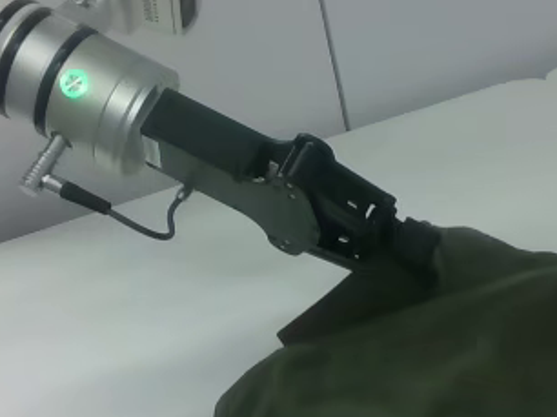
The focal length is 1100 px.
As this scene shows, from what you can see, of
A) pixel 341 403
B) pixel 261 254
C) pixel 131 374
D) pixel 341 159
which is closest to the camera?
pixel 341 403

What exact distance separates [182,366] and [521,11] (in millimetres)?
495

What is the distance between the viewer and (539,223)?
2.127 feet

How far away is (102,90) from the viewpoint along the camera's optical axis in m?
0.522

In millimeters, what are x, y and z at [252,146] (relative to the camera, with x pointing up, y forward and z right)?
(30, 525, -13)

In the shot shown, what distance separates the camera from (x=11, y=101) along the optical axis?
53.3 centimetres

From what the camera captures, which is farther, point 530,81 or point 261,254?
point 530,81

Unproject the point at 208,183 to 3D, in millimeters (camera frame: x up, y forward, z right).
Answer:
(13, 540, -34)

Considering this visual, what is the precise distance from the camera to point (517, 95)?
880mm

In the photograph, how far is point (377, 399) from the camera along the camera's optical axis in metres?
0.503

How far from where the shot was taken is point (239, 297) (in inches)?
25.43

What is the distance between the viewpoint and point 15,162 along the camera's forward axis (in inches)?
33.44

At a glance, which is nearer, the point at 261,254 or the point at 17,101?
the point at 17,101

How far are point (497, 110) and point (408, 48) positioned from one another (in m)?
0.099

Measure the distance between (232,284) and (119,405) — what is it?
0.131 meters

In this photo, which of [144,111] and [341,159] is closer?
[144,111]

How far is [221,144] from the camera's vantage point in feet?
1.716

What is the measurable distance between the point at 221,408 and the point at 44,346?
163mm

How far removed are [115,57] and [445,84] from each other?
0.455 meters

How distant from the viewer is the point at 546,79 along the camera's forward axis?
0.898 m

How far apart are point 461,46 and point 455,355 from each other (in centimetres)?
45.5

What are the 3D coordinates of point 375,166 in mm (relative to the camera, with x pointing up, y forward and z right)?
(30, 800, 71)

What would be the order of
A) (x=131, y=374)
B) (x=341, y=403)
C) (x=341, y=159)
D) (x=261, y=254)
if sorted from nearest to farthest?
(x=341, y=403) → (x=131, y=374) → (x=261, y=254) → (x=341, y=159)
